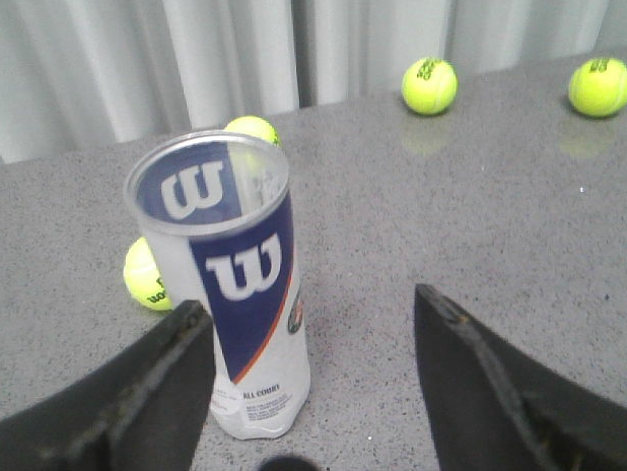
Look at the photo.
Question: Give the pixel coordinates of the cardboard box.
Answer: I can't spot any cardboard box.

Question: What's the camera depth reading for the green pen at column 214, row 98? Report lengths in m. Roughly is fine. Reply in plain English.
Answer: No green pen in view, so I can't say.

